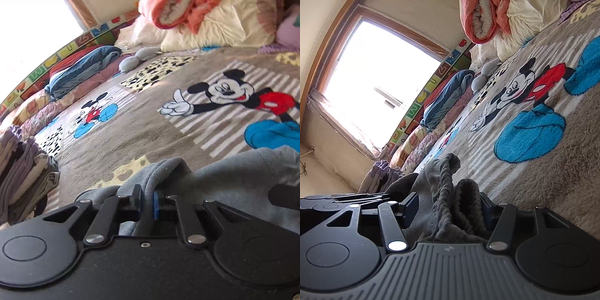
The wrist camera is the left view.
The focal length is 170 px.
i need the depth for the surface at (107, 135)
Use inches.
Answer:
That's 17.0 in.
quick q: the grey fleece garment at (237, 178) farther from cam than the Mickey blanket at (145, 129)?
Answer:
no
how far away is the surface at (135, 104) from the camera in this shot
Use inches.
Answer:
19.4 in from the camera.
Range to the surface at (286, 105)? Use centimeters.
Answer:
Estimated at 23.2 cm.
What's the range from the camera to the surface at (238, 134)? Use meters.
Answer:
0.247 m from the camera.
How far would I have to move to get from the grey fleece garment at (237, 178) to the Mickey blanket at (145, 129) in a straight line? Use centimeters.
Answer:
I'd say 25.7 cm.
